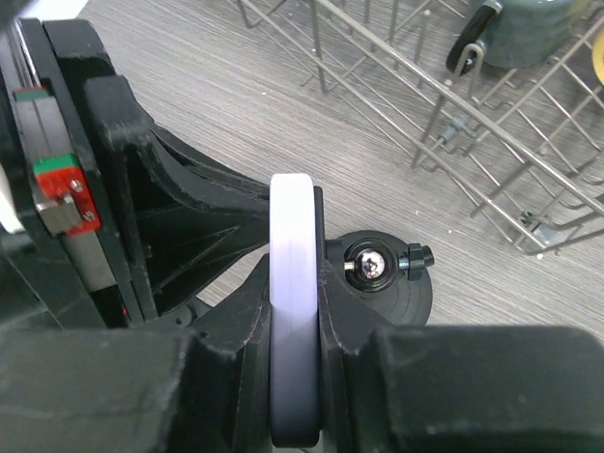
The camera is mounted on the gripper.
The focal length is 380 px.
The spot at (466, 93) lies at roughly 37.4 centimetres from the camera.
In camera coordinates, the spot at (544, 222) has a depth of 29.3 centimetres.
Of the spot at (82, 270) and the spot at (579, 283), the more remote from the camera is the spot at (579, 283).
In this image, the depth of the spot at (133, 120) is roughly 8.7 centimetres.
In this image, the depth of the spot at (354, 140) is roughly 38.1 centimetres.
